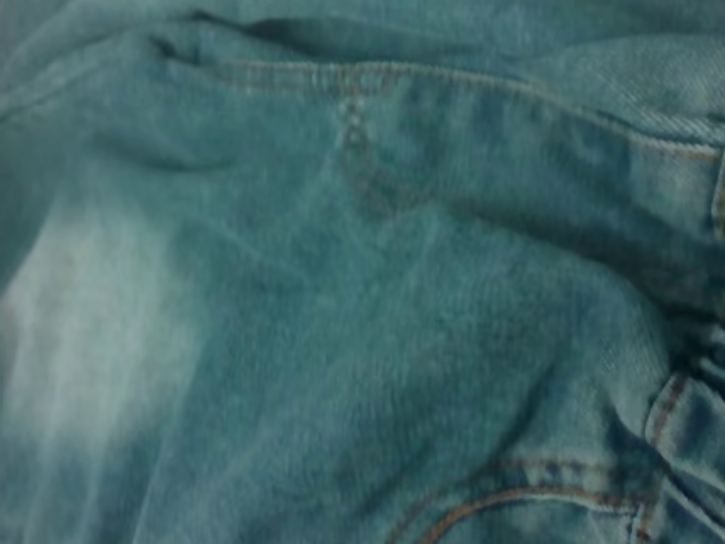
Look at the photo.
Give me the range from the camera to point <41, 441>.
~418 mm
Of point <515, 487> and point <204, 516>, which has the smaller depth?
Point <515, 487>
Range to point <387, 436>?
~275 mm
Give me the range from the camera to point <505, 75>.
~270 mm
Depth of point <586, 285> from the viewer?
~241 mm
